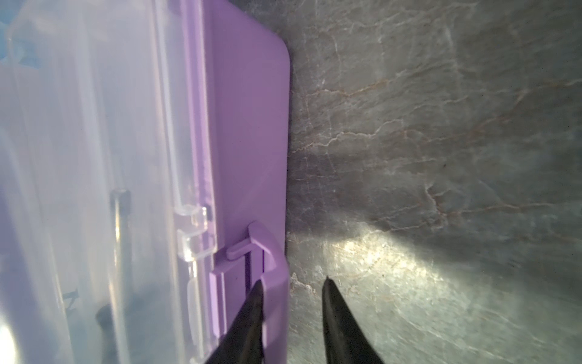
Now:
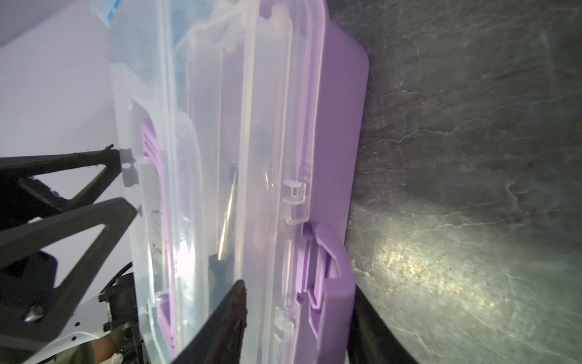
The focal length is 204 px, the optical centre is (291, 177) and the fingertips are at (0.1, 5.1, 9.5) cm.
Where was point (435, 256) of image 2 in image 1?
[368, 264]
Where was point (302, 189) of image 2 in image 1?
[200, 215]
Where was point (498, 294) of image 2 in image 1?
[425, 296]
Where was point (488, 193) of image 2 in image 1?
[410, 196]
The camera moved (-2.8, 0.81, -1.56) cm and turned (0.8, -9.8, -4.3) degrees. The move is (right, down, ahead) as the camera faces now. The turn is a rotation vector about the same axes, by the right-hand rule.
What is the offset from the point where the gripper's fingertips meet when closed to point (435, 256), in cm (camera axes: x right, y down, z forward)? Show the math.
Same point in image 1: (368, 264)
Lens distortion: small
Corrected for the turn = (368, 264) rotated by (-0.8, 9.8, 4.3) degrees = (404, 282)
Disparity in x = 404 - 435 = -31 px
Pixels from centre = 404 - 291 = 113 px
Depth = (focal length * move right - pixels from centre * move ahead) / disparity = (204 * (-2.8) - 113 * (-1.56)) / (-31) = (-571.2 - (-176.28)) / (-31) = -394.92 / (-31) = 12.7 cm
Right of the camera ~ 8.9 cm
Down from the camera ~ 4.6 cm
From the fingertips = (right, down, depth) - fingertips = (8.9, 4.6, 12.7) - (0.1, 5.1, 9.5) = (8.8, -0.5, 3.2) cm
Would the fingertips close on that exact spot? no
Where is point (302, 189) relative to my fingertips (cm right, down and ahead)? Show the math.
Same point in image 1: (200, 215)
Lens distortion: small
Corrected for the turn = (200, 215) rotated by (-0.8, 9.8, 4.3) degrees = (237, 210)
Disparity in x = 237 - 302 = -65 px
Pixels from centre = 237 - 291 = -54 px
Depth = (focal length * move right - pixels from centre * move ahead) / disparity = (204 * (-2.8) - (-54) * (-1.56)) / (-65) = (-571.2 - 84.24) / (-65) = -655.44 / (-65) = 10.1 cm
Right of the camera = (x - centre x) * depth / focal length = (302 - 291) * 10.1 / 204 = 0.5 cm
Down from the camera = (y - centre y) * depth / focal length = (189 - 177) * 10.1 / 204 = 0.6 cm
From the fingertips = (right, down, depth) - fingertips = (0.5, 0.6, 10.1) - (0.1, 5.1, 9.5) = (0.4, -4.5, 0.6) cm
Would the fingertips close on that exact spot? no
